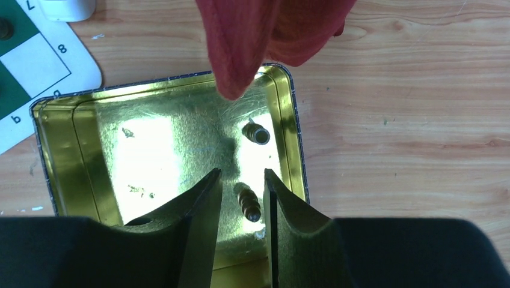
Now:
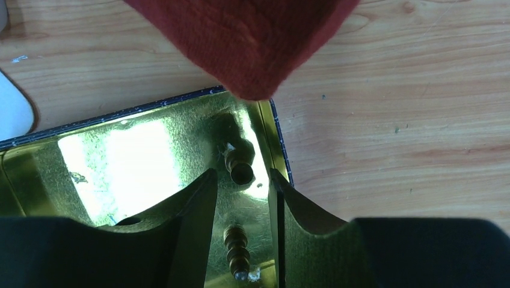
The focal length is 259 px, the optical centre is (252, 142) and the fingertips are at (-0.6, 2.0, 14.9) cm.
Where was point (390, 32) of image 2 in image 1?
[383, 43]
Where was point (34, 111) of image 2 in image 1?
[102, 77]
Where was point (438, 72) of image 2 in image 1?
[421, 78]
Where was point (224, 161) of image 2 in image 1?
[244, 132]
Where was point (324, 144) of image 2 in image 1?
[326, 127]
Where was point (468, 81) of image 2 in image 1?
[444, 88]
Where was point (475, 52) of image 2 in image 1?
[450, 65]
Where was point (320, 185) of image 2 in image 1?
[321, 162]
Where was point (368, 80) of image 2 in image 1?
[364, 79]
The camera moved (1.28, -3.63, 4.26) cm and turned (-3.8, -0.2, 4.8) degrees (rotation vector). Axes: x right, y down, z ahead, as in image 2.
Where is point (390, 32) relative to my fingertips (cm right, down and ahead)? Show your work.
Match in image 1: (383, 43)
Lens distortion: small
Corrected for the turn = (383, 43) rotated by (3.8, 0.2, -4.8) degrees = (378, 11)
Shift in y = 11 - 32 = -21 px
Pixels from centre = 11 - 142 = -131 px
Depth = (focal length * move down - pixels from centre * move ahead) / shift = (259 * (-3.63) - (-131) * 4.26) / (-21) = (-940.17 - (-558.06)) / (-21) = -382.11 / (-21) = 18.2 cm
Right of the camera = (x - centre x) * depth / focal length = (390 - 252) * 18.2 / 259 = 9.7 cm
Down from the camera = (y - centre y) * depth / focal length = (32 - 142) * 18.2 / 259 = -7.7 cm
Offset = (right, down, depth) - fingertips = (9.7, -7.7, 18.2) - (-0.6, 2.0, 14.9) = (10.3, -9.7, 3.3) cm
Would the fingertips close on that exact spot? no
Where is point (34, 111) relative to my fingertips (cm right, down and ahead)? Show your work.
Match in image 1: (102, 77)
Lens distortion: small
Corrected for the turn = (102, 77) rotated by (3.8, 0.2, -4.8) degrees = (95, 72)
Shift in x = 95 - 34 = 61 px
Pixels from centre = 95 - 252 = -157 px
Depth = (focal length * move right - pixels from centre * move ahead) / shift = (259 * 1.28 - (-157) * 4.26) / 61 = (331.52 - (-668.82)) / 61 = 1000.34 / 61 = 16.4 cm
Right of the camera ≈ -14.0 cm
Down from the camera ≈ -2.0 cm
Offset = (right, down, depth) - fingertips = (-14.0, -2.0, 16.4) - (-0.6, 2.0, 14.9) = (-13.4, -4.0, 1.5) cm
Would the fingertips close on that exact spot? no
